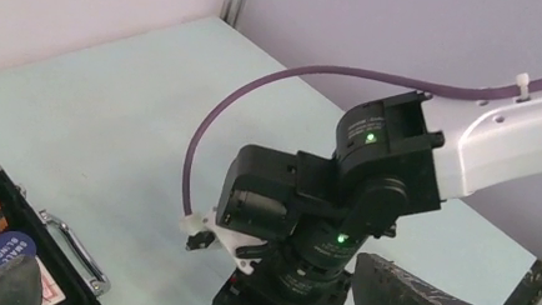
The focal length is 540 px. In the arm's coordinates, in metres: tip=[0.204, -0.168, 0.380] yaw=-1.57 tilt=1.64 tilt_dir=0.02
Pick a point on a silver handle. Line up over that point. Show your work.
Silver handle: at (100, 283)
Where the gripper would land: below the image
Gap right in the image ≈ -0.022 m
Gap up in the image ≈ 0.237 m
Image right, in the arm's axes = (cos(yaw), sin(yaw)) = (cos(-1.57), sin(-1.57)) = (0.001, -1.000)
Image up, in the arm's axes = (-sin(yaw), cos(yaw)) = (1.000, 0.001)
Move = gap right * image right + gap up * image up = -0.022 * (0.001, -1.000) + 0.237 * (1.000, 0.001) = (0.237, 0.022) m
Goal = tip + move = (0.204, -0.168) + (0.237, 0.022) = (0.441, -0.146) m
Distance to move = sqrt(0.237^2 + 0.022^2) = 0.238 m
Lined up already (within 0.02 m)? 0.238 >= 0.02, so no
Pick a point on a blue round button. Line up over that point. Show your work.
Blue round button: at (20, 241)
Where the gripper would land: below the image
Gap right in the image ≈ -0.110 m
Gap up in the image ≈ 0.263 m
Image right, in the arm's axes = (cos(yaw), sin(yaw)) = (cos(-1.57), sin(-1.57)) = (0.001, -1.000)
Image up, in the arm's axes = (-sin(yaw), cos(yaw)) = (1.000, 0.001)
Move = gap right * image right + gap up * image up = -0.110 * (0.001, -1.000) + 0.263 * (1.000, 0.001) = (0.263, 0.110) m
Goal = tip + move = (0.204, -0.168) + (0.263, 0.110) = (0.467, -0.058) m
Distance to move = sqrt(0.263^2 + 0.110^2) = 0.285 m
Lined up already (within 0.02 m)? 0.285 >= 0.02, so no
